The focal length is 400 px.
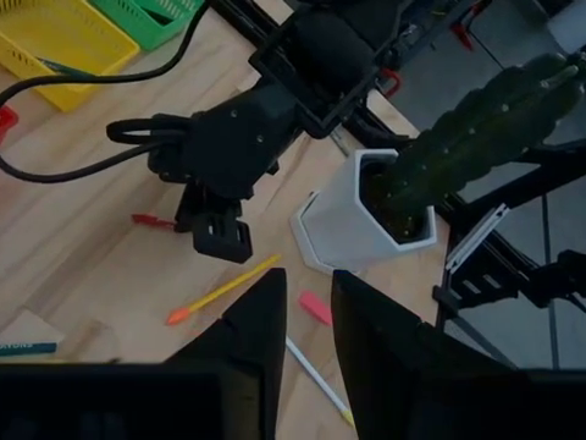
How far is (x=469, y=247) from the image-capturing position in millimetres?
774

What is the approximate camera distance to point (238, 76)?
0.625 m

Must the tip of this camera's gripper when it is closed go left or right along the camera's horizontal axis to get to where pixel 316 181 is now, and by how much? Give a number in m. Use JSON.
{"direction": "right", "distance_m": 0.031}

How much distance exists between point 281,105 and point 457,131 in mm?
183

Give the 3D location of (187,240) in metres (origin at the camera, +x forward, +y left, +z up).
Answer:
(0.453, 0.122, -0.023)

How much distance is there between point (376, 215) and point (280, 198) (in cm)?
15.5

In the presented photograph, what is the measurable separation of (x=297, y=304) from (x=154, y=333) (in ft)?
0.605

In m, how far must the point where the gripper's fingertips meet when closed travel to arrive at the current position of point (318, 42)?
0.239

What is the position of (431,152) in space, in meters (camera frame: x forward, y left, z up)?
(0.397, -0.137, 0.067)

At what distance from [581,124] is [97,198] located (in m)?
5.139

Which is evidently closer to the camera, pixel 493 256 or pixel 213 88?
pixel 213 88

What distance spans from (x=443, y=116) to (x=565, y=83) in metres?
0.102

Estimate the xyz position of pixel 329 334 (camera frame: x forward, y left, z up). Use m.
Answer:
(0.514, -0.046, -0.148)

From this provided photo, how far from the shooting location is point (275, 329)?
0.073 metres

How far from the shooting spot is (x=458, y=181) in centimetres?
40.2

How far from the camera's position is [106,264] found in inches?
15.34

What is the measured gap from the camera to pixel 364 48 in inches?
11.75

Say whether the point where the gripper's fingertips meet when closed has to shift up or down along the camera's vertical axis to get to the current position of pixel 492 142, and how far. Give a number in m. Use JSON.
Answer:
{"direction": "up", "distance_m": 0.089}

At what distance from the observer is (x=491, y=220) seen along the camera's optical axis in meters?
0.758

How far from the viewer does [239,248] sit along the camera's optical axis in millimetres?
363

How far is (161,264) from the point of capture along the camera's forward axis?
0.423 meters

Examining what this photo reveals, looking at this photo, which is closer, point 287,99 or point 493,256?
point 287,99

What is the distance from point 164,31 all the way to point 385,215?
373 millimetres

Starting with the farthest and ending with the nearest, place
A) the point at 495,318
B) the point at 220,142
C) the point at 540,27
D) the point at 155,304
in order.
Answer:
the point at 540,27 → the point at 495,318 → the point at 155,304 → the point at 220,142

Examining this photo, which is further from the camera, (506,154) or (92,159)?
(92,159)

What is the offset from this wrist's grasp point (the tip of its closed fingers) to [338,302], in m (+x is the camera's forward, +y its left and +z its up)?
(-0.014, -0.005, 0.000)

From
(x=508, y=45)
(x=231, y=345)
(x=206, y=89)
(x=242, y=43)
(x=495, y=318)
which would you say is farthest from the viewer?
(x=508, y=45)
